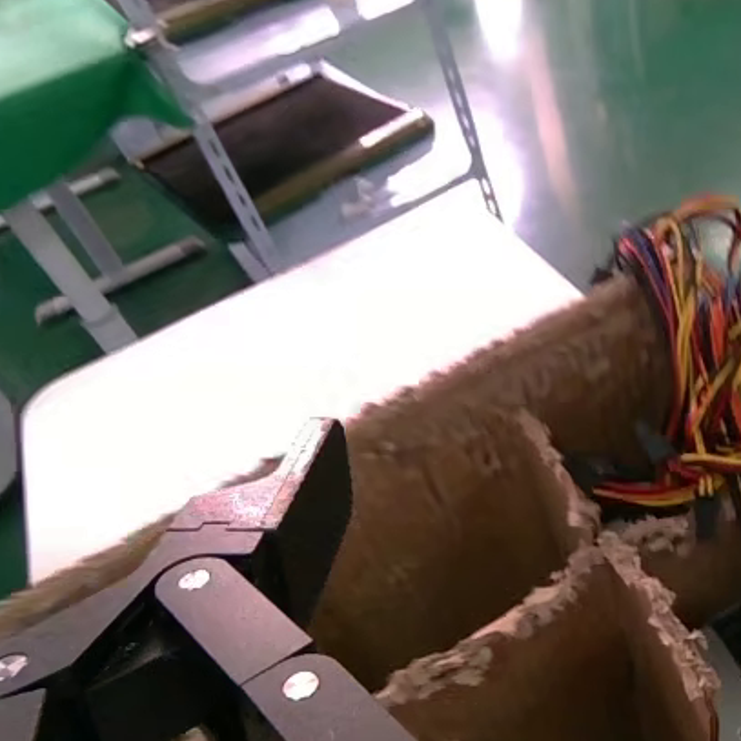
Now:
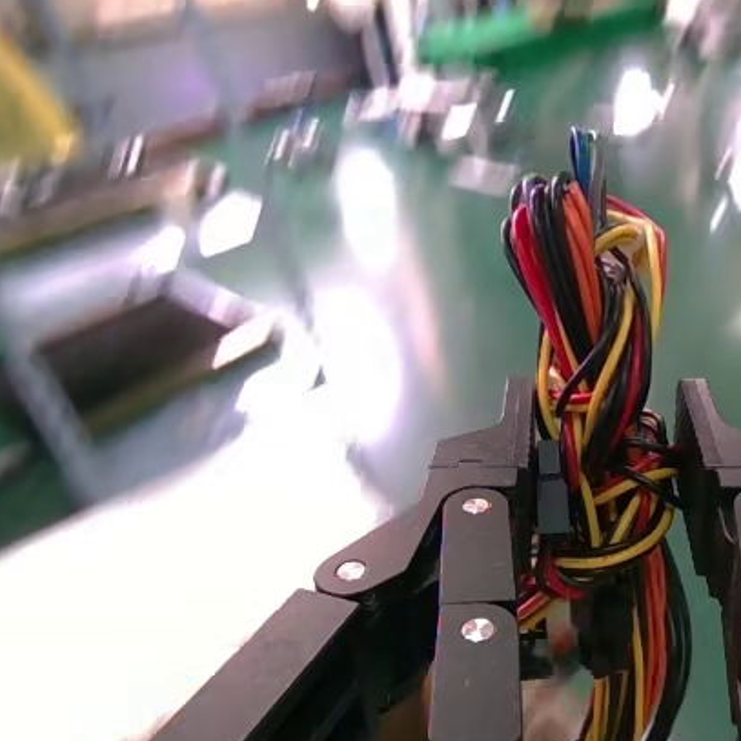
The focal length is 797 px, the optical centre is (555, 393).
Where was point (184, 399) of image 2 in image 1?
[345, 180]
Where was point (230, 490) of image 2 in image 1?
[415, 243]
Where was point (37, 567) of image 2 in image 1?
[252, 302]
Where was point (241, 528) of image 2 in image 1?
[429, 276]
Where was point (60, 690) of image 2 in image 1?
[287, 401]
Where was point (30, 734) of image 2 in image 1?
[267, 433]
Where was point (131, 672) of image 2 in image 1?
[345, 390]
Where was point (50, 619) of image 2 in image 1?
[269, 345]
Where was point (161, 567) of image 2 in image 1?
[360, 306]
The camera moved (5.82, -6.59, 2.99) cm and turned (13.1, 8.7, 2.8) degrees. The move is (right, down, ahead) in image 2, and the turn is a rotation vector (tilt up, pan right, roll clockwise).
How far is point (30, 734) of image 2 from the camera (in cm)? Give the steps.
In image 1: (267, 433)
Lens distortion: too large to triangulate
Depth: about 68.2 cm
